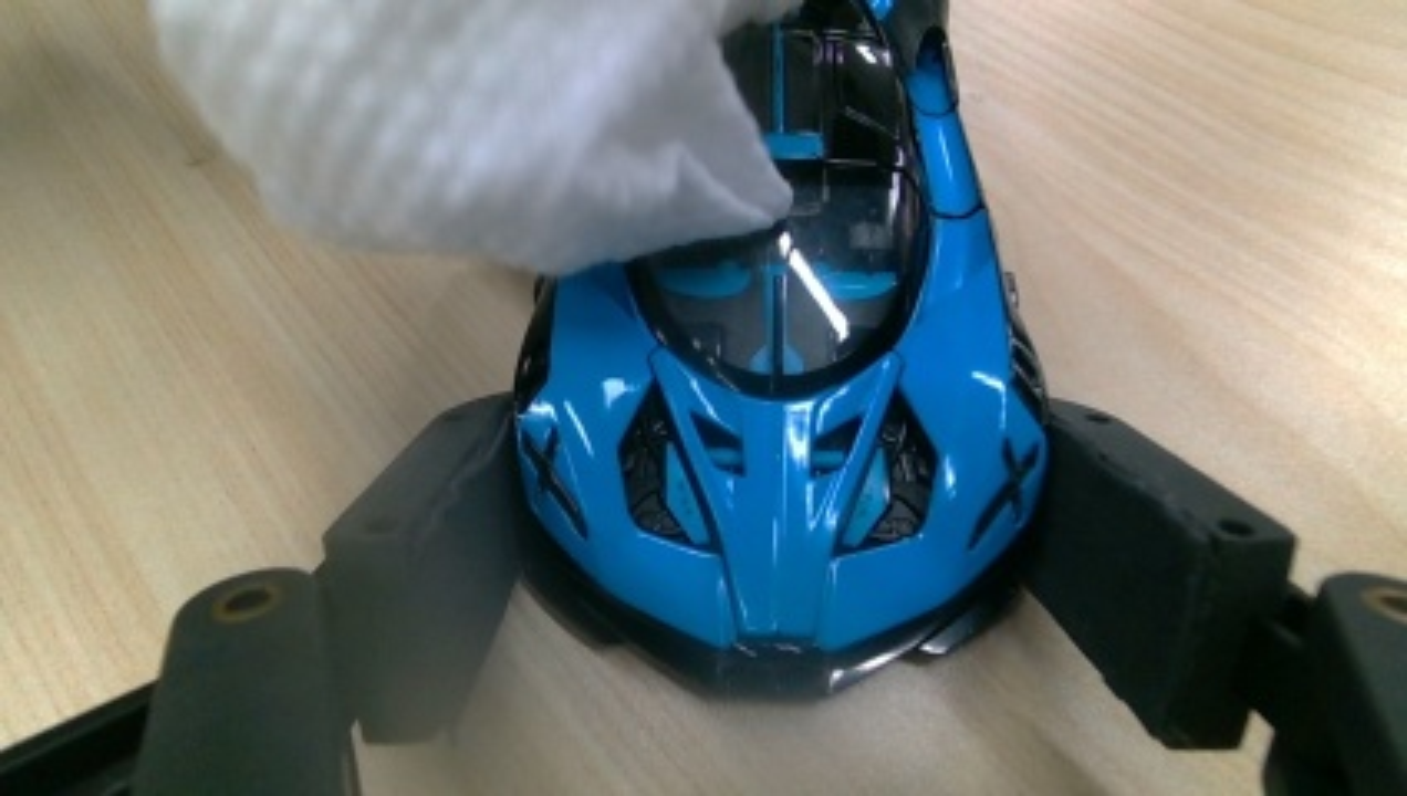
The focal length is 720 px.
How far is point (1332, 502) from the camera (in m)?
0.11
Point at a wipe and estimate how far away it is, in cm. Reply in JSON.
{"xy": [525, 134], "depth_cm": 6.8}
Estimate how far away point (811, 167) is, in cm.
8.8
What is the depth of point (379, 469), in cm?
11.1
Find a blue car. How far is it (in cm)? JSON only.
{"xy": [778, 389], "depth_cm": 8.0}
